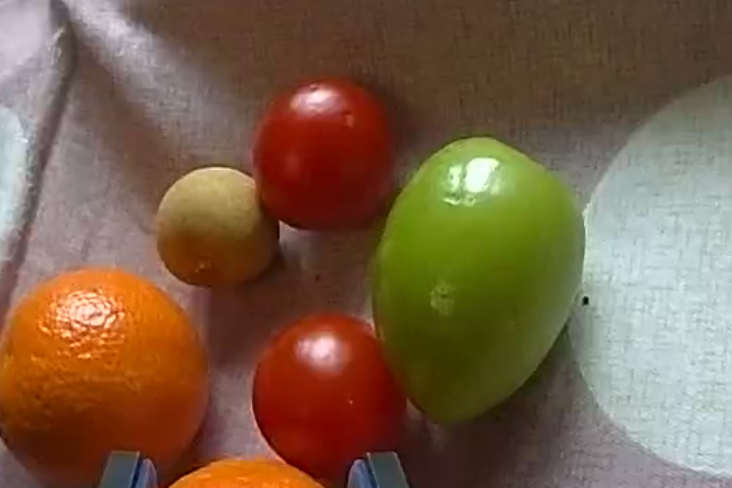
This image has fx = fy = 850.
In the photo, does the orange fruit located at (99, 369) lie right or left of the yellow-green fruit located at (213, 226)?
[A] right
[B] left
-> B
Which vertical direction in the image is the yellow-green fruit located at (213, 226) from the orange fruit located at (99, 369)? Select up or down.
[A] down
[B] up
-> B
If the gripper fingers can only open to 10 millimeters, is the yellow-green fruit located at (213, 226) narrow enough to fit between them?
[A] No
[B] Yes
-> A
